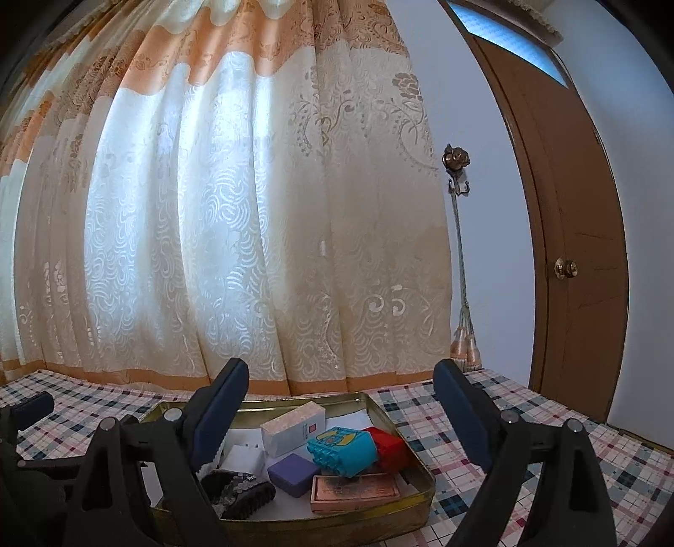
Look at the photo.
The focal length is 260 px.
Find the depth of the spot at pixel (x=436, y=473). [centimeters] A rough figure will do. Return JSON. Answer: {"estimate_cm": 20}
Find the depth of the spot at pixel (x=526, y=409). [centimeters] A rough figure will do. Return JSON. Answer: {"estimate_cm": 28}
Find the depth of the spot at pixel (x=299, y=222). [centimeters] A rough figure will do. Return JSON. Answer: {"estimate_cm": 41}
Find the depth of the spot at pixel (x=375, y=480). [centimeters] A rough figure will do. Return JSON. Answer: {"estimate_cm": 18}
Find the depth of the spot at pixel (x=153, y=175). [centimeters] A rough figure will do. Return JSON. Answer: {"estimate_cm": 36}
Find the depth of the spot at pixel (x=262, y=131). [centimeters] A rough figure will do. Return JSON. Answer: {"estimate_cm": 41}
Give me the direct distance from the spot at pixel (x=153, y=175) to the spot at pixel (x=375, y=480). [centimeters] A rough figure will do. Return JSON. Answer: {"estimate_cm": 57}
